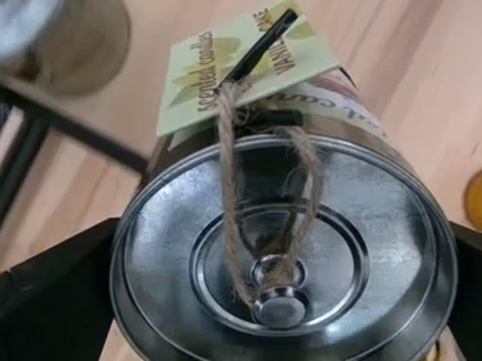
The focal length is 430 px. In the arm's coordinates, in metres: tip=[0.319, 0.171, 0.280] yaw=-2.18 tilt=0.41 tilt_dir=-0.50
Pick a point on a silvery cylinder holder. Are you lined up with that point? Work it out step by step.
Silvery cylinder holder: pixel (281, 256)
Where the gripper would land: (277, 241)
Gap right in the image ≈ 0.000 m
Gap up in the image ≈ 0.000 m
Image right, in the arm's axes = (cos(yaw), sin(yaw)) = (cos(-2.18), sin(-2.18)) = (-0.572, -0.820)
Image up, in the arm's axes = (-sin(yaw), cos(yaw)) = (0.820, -0.572)
Move = gap right · image right + gap up · image up = 0.000 · (-0.572, -0.820) + 0.000 · (0.820, -0.572) = (0.000, 0.000) m
New position = tip + move = (0.319, 0.171) + (0.000, 0.000) = (0.319, 0.171) m
Distance to move = √(0.000² + 0.000²) = 0.000 m
Lined up (within 0.02 m)? 0.000 < 0.02, so yes
